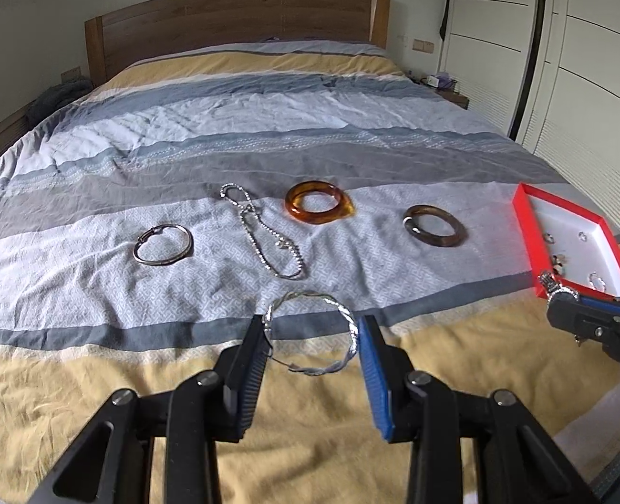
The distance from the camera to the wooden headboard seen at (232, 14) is 1185 millimetres.
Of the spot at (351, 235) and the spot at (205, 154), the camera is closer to the spot at (351, 235).
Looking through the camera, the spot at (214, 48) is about 1099 millimetres away.
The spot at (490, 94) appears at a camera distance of 1306 millimetres.
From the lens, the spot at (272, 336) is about 226 millimetres away.
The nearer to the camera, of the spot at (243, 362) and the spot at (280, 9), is the spot at (243, 362).
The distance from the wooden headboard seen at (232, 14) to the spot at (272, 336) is 1724 millimetres.
